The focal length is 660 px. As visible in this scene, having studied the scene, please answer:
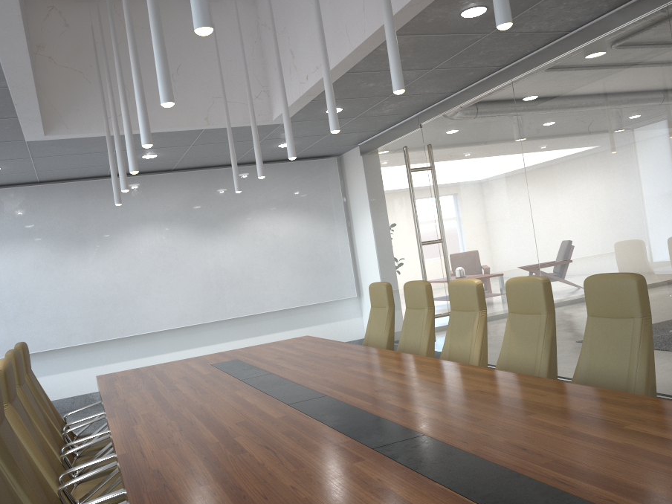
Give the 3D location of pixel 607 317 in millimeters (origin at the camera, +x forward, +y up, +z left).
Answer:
(3976, -394, -1623)

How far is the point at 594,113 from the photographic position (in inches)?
244

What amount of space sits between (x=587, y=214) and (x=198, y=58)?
15.4ft

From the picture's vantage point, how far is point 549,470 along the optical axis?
233 cm

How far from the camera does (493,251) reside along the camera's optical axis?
793 centimetres

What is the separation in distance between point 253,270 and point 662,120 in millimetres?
6907

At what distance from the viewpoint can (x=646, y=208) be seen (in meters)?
5.80

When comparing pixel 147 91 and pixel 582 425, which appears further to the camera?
pixel 147 91

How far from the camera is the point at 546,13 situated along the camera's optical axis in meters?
5.60

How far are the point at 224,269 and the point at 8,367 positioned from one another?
670cm

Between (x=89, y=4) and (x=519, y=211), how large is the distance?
17.5ft

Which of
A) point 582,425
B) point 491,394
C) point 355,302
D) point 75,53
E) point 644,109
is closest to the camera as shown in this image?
point 582,425

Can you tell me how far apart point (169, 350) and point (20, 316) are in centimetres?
227

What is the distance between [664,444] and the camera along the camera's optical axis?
242 centimetres

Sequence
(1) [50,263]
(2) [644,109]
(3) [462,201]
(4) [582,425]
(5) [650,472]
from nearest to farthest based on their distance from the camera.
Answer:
(5) [650,472], (4) [582,425], (2) [644,109], (3) [462,201], (1) [50,263]

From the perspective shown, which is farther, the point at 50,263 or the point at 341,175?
the point at 341,175

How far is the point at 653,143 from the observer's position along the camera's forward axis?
5649 mm

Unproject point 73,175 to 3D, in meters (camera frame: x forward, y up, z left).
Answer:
(9.73, 1.14, 3.91)

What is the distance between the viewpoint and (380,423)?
128 inches

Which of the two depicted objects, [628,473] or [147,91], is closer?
[628,473]

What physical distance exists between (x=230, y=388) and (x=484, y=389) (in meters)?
2.00

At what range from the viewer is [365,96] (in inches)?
298

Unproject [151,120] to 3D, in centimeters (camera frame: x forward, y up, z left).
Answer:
(752, 151, 212)
